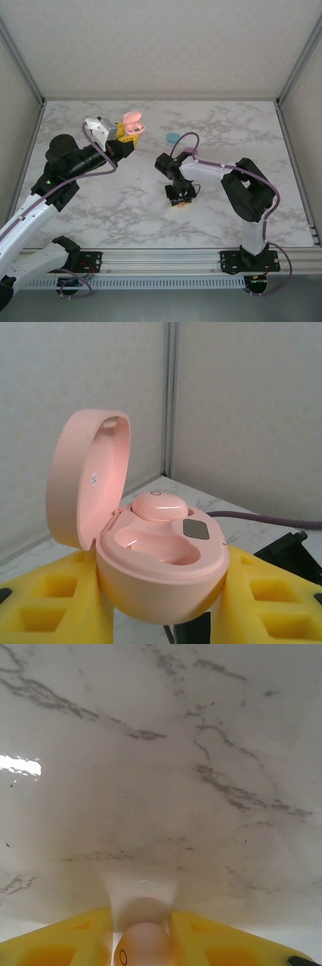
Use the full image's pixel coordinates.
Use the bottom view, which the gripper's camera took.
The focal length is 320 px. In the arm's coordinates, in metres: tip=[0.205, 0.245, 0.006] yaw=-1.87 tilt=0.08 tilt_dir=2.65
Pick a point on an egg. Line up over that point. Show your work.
Egg: pixel (141, 957)
Where the gripper would land: (141, 923)
Error right in the image ≈ 0.000 m
Error up in the image ≈ 0.000 m
Image right, in the arm's axes = (cos(yaw), sin(yaw)) = (cos(-1.87), sin(-1.87)) = (-0.295, -0.956)
Image up, in the arm's axes = (-sin(yaw), cos(yaw)) = (0.956, -0.295)
Move = error right × image right + error up × image up = 0.000 × (-0.295, -0.956) + 0.000 × (0.956, -0.295) = (0.000, 0.000) m
Goal = tip + move = (0.205, 0.245) + (0.000, 0.000) = (0.205, 0.245) m
Length of the move = √(0.000² + 0.000²) = 0.000 m
Already lined up (within 0.02 m)? 0.000 < 0.02, so yes
